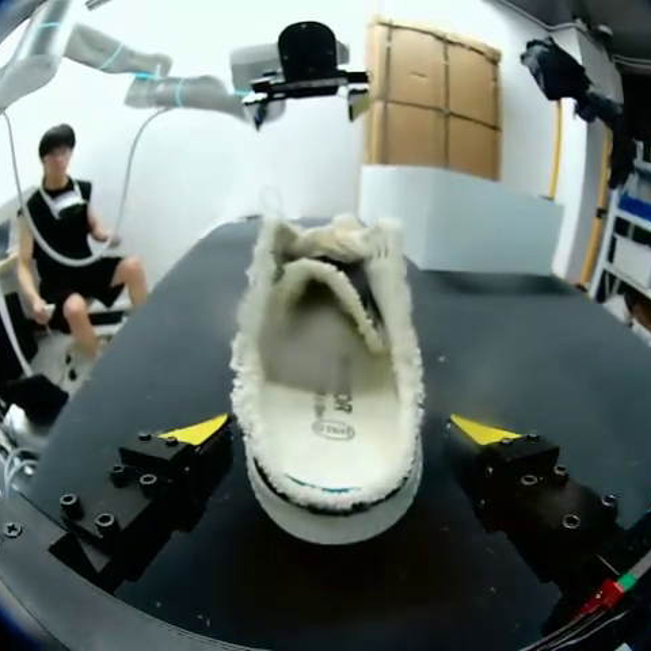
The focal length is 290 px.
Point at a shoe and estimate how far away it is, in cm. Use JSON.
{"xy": [331, 381], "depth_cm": 13.9}
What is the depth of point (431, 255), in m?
0.38
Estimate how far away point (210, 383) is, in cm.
17.4
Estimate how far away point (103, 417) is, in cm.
13.1
